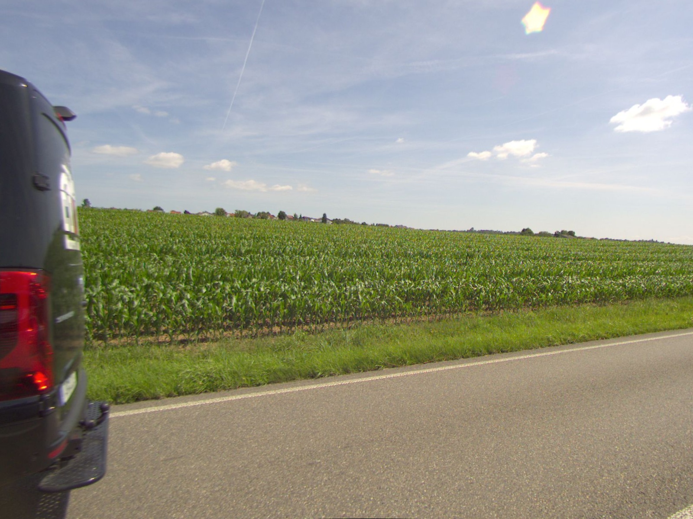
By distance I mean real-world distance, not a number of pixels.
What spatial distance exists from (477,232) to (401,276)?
37707 millimetres

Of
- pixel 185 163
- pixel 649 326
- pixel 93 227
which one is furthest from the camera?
pixel 649 326

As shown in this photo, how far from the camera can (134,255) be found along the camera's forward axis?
2.20m

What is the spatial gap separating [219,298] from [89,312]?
59 centimetres

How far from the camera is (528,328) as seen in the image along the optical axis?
28.0ft

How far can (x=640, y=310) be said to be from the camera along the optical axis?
12.5m

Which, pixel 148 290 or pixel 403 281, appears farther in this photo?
pixel 403 281

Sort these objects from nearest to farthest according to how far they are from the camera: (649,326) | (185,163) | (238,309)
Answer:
(185,163)
(238,309)
(649,326)

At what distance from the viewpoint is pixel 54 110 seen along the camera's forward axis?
7.08ft

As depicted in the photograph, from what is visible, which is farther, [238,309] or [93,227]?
[238,309]

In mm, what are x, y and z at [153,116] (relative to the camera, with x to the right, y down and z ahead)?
(-1001, -714, 2290)

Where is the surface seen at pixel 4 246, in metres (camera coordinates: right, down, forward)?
(-1.53, -0.06, 2.00)

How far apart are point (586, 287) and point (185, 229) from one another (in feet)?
48.8

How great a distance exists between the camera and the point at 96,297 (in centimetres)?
214

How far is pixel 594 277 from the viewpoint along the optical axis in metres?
15.9

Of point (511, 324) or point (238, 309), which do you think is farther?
point (511, 324)

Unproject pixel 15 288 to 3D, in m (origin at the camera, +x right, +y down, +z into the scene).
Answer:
(-1.48, 0.12, 2.01)

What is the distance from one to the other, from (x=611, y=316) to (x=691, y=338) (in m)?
2.09

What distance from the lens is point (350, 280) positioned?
11.3m

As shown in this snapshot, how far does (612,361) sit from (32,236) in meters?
7.18

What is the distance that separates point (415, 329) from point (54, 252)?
26.6 ft

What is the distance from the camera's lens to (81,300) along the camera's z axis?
82.7 inches

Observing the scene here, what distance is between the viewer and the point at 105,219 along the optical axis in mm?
2177
